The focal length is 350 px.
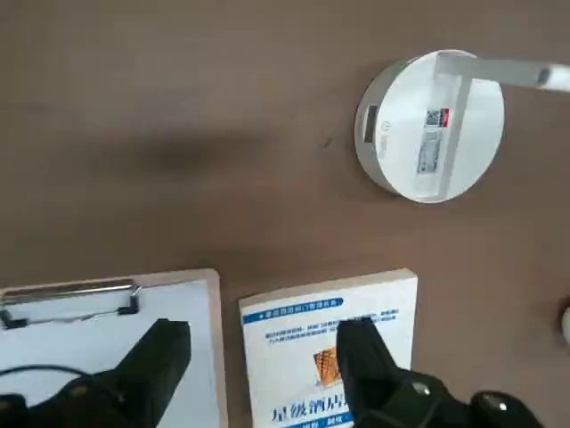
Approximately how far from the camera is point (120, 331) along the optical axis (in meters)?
0.280

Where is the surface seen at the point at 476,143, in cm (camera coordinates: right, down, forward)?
(15.5, -6.1, 28.0)

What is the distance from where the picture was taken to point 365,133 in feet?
0.886

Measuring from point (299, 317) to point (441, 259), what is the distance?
0.160 m

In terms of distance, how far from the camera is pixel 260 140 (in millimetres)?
272

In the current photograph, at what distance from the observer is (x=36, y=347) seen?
0.876 ft

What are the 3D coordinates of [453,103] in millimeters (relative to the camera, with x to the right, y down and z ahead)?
(134, -92, 276)

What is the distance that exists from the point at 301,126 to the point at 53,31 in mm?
177

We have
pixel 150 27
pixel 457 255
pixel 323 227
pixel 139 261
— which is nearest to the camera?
pixel 150 27

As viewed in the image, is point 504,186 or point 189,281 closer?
point 189,281

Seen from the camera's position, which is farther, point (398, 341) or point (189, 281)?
point (398, 341)

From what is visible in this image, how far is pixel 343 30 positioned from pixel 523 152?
8.70 inches

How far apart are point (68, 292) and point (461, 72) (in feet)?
1.068

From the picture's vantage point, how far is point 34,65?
221 millimetres

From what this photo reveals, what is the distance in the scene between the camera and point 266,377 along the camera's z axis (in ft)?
1.060

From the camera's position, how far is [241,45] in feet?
0.816

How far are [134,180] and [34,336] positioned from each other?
14.5 cm

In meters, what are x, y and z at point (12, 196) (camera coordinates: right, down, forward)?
(-0.193, -0.015, 0.239)

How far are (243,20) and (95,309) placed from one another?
246 millimetres

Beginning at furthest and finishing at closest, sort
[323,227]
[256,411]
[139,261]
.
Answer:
1. [256,411]
2. [323,227]
3. [139,261]

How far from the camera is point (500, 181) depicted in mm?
343

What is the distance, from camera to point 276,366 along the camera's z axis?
1.054 feet

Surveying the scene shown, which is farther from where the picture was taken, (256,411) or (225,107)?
(256,411)
